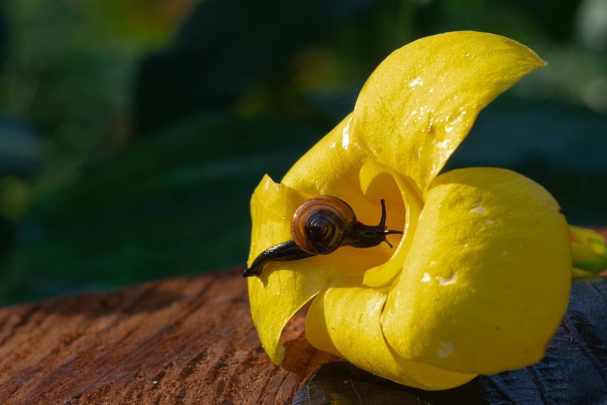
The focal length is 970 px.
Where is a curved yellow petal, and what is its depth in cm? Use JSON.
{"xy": [482, 275], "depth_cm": 17.9}
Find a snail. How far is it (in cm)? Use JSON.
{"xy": [322, 233], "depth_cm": 20.2}
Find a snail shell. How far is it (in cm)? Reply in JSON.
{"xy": [321, 224], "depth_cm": 20.1}
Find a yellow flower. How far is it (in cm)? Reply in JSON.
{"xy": [447, 223], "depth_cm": 18.5}
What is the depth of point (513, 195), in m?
0.183
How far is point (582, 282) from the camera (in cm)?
24.4
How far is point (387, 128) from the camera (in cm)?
20.3
